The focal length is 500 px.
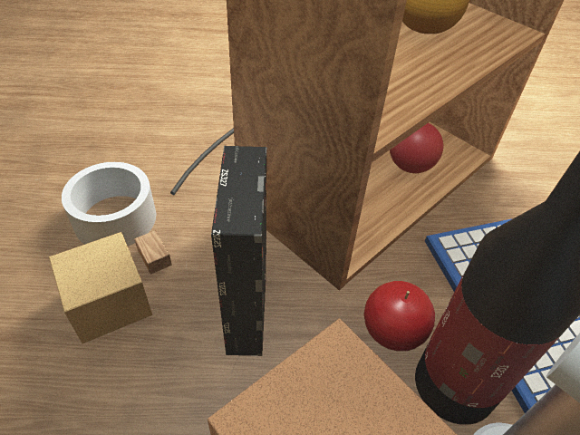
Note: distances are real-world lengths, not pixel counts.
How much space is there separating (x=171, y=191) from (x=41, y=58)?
0.40 m

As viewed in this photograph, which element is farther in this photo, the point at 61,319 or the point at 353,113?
the point at 61,319

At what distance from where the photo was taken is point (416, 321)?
1.478 feet

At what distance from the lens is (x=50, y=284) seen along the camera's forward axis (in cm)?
52.7

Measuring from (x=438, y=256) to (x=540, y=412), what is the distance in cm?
25.5

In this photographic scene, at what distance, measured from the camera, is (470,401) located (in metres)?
0.41

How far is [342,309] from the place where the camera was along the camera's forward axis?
52.0cm

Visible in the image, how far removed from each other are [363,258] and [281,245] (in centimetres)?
9.5

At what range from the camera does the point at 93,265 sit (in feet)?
1.55

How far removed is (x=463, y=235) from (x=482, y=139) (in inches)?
6.87

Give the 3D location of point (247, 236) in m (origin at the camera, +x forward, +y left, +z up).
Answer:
(0.347, 0.029, -0.014)

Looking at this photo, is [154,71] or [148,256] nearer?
[148,256]

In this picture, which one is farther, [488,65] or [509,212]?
[509,212]

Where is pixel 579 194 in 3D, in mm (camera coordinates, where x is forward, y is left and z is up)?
(267, -155, 12)

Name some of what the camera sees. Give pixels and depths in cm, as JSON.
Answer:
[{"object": "box", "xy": [100, 287], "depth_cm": 45.6}]

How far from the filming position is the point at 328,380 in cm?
41.8

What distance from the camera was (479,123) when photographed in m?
0.67

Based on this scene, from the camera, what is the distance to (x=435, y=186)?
0.64 metres
